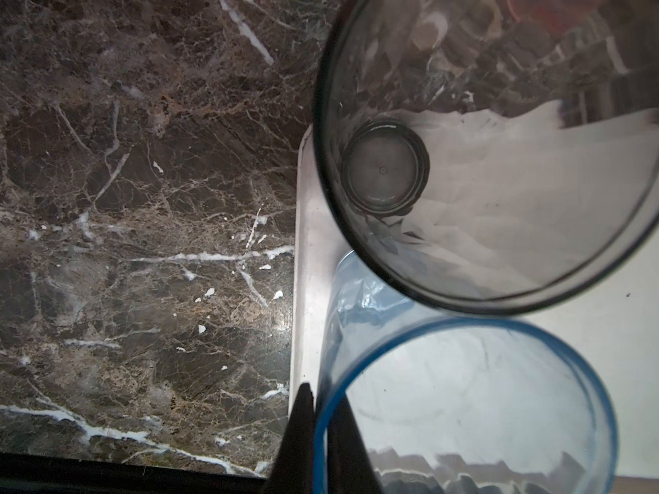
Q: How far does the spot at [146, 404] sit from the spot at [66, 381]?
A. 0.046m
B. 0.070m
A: B. 0.070m
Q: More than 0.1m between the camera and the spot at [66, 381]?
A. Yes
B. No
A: A. Yes
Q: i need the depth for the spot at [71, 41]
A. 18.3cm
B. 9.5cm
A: A. 18.3cm
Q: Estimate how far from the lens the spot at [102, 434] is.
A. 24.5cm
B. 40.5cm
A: A. 24.5cm
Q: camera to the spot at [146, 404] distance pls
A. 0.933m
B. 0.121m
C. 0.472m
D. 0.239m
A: D. 0.239m
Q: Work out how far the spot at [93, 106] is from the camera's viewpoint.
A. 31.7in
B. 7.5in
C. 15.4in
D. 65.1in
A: B. 7.5in
